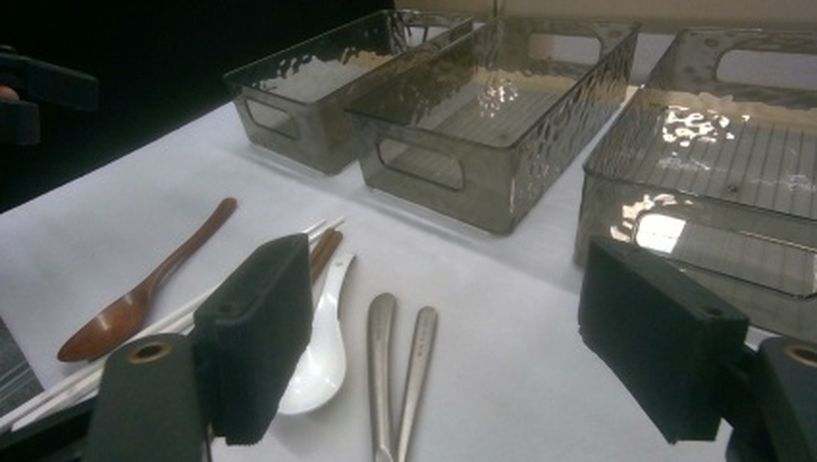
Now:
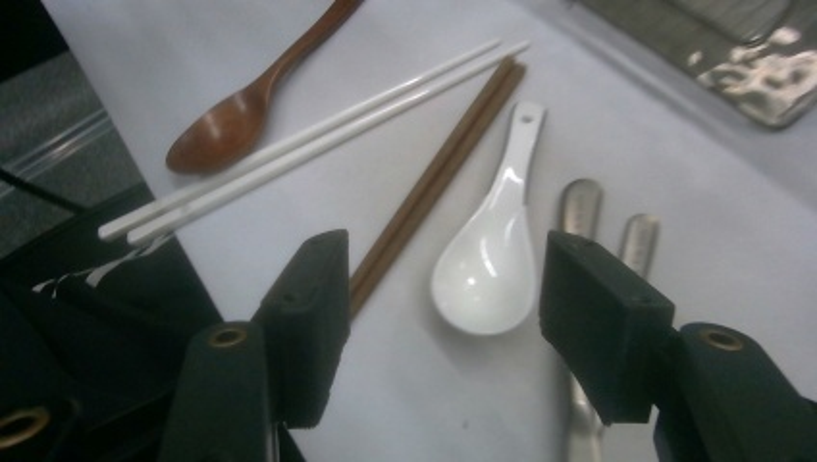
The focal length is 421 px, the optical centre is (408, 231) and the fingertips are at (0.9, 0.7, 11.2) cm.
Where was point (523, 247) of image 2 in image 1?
[337, 347]
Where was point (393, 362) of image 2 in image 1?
out of view
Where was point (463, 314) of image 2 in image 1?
[289, 404]
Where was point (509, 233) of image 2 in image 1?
[327, 341]
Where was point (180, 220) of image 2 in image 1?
[65, 401]
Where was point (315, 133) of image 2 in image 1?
[188, 309]
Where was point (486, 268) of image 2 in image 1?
[307, 368]
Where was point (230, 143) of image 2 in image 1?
[117, 331]
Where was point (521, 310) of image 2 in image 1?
[334, 388]
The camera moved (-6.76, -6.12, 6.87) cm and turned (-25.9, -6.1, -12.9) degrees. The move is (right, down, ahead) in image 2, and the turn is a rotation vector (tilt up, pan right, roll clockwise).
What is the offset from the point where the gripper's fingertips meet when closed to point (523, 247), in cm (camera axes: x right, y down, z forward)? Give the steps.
Same point in image 1: (337, 347)
Lens distortion: small
With the camera's turn undone = (337, 347) rotated by (25.9, 6.1, 12.9) degrees = (381, 141)
Shift in x = 381 - 523 = -142 px
Pixels from centre = 381 - 408 = -27 px
Depth = (focal length * move right - pixels from centre * move ahead) / shift = (421 * (-6.76) - (-27) * 6.87) / (-142) = (-2845.96 - (-185.49)) / (-142) = -2660.47 / (-142) = 18.7 cm
Right of the camera = (x - centre x) * depth / focal length = (523 - 408) * 18.7 / 421 = 5.1 cm
Down from the camera = (y - centre y) * depth / focal length = (247 - 231) * 18.7 / 421 = 0.7 cm
From the fingertips = (right, down, depth) - fingertips = (5.1, 0.7, 18.7) - (0.9, 0.7, 11.2) = (4.2, 0.0, 7.5) cm
Between the fingers? no
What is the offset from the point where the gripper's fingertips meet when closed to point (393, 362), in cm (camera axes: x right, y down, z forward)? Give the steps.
Same point in image 1: out of view, so can't triangulate
Depth by eye ≈ 18.1 cm
Right of the camera = (x - centre x) * depth / focal length = (393 - 408) * 18.1 / 421 = -0.6 cm
Down from the camera = (y - centre y) * depth / focal length = (362 - 231) * 18.1 / 421 = 5.6 cm
From the fingertips = (right, down, depth) - fingertips = (-0.6, 5.6, 18.1) - (0.9, 0.7, 11.2) = (-1.5, 4.9, 6.9) cm
Between the fingers? no
